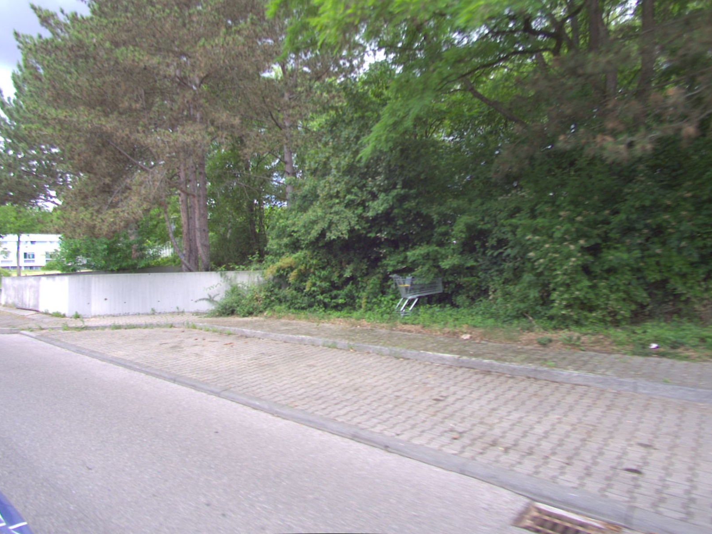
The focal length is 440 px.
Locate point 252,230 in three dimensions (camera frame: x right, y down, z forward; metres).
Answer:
(-5.52, -1.91, 23.38)

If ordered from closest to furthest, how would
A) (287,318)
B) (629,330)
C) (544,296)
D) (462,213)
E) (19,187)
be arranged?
(629,330), (544,296), (462,213), (287,318), (19,187)

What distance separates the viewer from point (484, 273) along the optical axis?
8698 mm

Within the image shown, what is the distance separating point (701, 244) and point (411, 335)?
4422 mm

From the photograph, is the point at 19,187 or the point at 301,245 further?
the point at 19,187

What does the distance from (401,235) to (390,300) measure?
1477 millimetres

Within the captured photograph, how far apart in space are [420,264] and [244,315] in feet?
14.8

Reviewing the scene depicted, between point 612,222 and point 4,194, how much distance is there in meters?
26.4

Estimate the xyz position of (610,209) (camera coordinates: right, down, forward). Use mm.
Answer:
(4169, -923, 7522)

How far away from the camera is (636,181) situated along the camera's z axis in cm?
725

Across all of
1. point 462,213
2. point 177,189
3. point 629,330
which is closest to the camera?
point 629,330

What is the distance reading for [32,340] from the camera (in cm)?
917

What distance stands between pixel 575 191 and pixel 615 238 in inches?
37.5

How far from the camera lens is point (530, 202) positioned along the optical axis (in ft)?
26.1

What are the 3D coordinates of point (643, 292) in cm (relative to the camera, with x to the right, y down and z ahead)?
(440, 38, 705)

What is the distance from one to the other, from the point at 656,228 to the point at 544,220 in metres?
1.59

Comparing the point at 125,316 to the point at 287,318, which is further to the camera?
the point at 125,316

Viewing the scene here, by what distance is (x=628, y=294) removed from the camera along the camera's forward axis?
22.9ft

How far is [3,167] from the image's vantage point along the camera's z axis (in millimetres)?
20922

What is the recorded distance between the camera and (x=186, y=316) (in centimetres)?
1166

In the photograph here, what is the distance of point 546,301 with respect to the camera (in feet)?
25.6

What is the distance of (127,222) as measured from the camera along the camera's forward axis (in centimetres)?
1048
